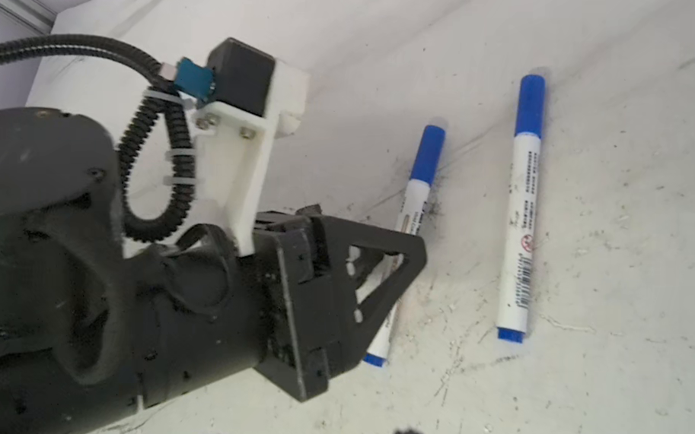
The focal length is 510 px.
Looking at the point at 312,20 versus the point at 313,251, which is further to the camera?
the point at 312,20

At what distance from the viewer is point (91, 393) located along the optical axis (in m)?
0.180

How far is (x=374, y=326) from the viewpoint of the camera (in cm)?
24.8

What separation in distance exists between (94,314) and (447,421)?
7.58 inches

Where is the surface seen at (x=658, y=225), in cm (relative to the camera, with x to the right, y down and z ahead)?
(14.6, 0.2, 25.7)

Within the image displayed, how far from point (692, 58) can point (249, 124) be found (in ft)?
0.734

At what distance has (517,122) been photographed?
11.52 inches

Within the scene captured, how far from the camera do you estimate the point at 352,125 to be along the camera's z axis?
14.36 inches

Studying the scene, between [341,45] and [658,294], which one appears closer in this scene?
[658,294]

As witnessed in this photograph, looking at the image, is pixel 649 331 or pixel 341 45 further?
pixel 341 45

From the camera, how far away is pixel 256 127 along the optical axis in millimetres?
225

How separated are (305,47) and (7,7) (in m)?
0.535

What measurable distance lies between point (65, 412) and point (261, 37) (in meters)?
0.342

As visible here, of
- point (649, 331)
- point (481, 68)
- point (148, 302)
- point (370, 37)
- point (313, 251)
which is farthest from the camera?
point (370, 37)

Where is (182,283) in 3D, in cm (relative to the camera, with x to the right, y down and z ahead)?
(-6.8, 2.5, 20.7)

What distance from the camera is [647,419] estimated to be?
0.793ft

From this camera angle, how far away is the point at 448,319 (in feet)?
0.969

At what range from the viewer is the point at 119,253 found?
0.153m

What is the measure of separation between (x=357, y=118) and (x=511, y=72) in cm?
10.6

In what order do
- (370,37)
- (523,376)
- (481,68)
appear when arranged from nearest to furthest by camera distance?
(523,376), (481,68), (370,37)

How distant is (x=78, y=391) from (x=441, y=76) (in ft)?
0.873

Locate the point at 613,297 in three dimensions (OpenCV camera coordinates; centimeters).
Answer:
(12.5, 3.4, 25.9)

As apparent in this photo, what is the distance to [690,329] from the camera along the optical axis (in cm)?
24.2
